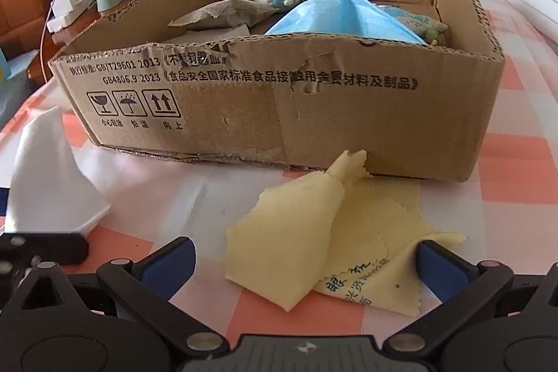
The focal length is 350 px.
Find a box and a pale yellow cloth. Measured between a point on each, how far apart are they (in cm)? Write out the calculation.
Box: pixel (289, 99), depth ~ 15.0 cm
Pale yellow cloth: pixel (340, 232), depth ~ 15.8 cm
Offset across the image ~ 6.5 cm
Depth offset = 15.8 - 15.0 = 0.8 cm
Distance = sqrt(offset across the image**2 + depth offset**2) = sqrt(6.5**2 + 0.8**2) = 6.5 cm
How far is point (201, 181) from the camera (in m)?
0.188
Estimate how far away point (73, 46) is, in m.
0.179
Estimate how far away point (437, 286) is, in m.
0.118
